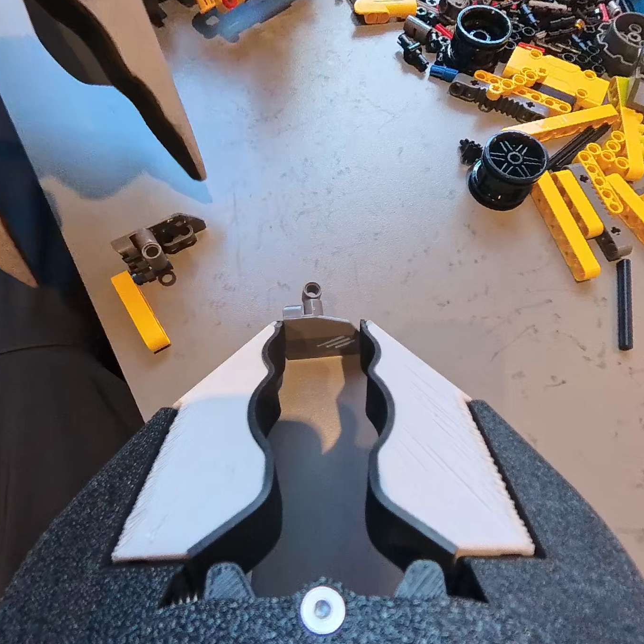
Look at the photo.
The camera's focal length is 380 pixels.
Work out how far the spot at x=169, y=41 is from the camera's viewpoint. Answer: Roughly 240 mm.
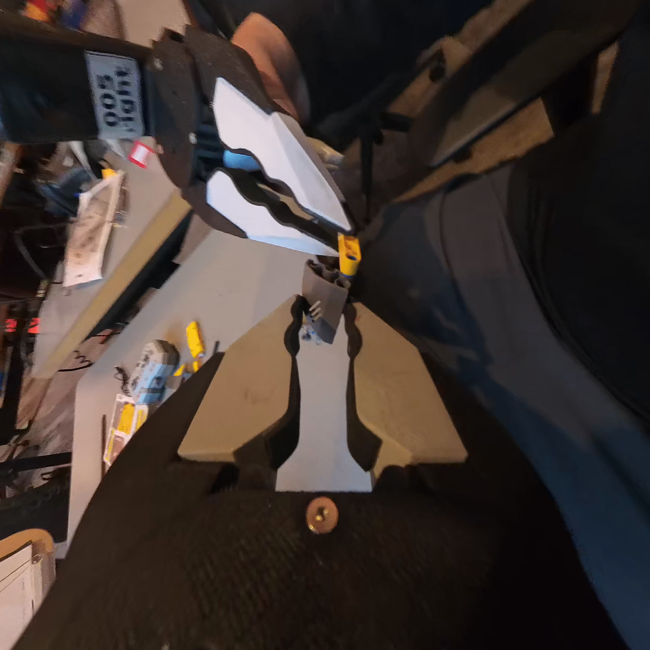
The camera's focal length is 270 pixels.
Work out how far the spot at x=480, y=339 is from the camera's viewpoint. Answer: Roughly 285 mm.
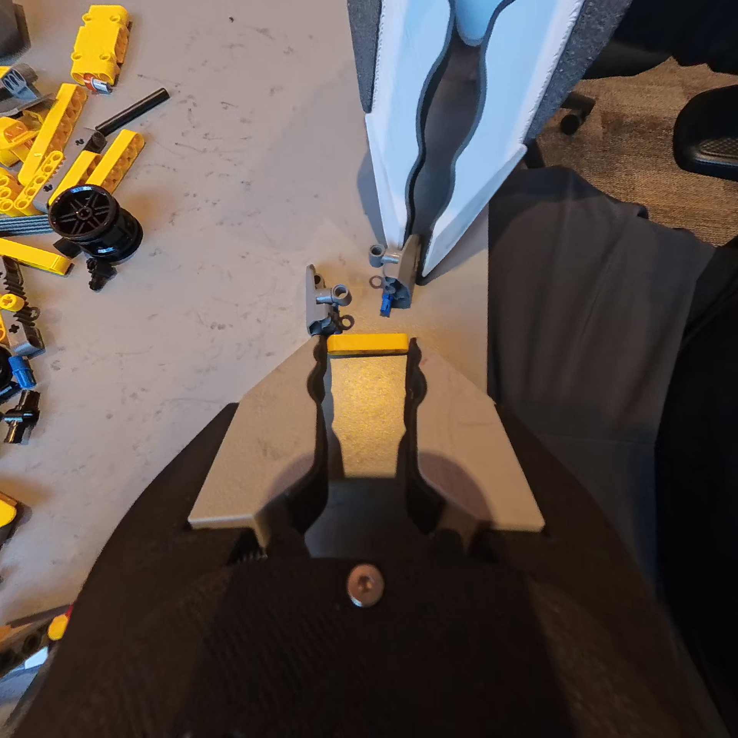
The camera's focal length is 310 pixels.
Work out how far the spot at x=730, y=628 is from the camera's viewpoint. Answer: Roughly 176 mm.
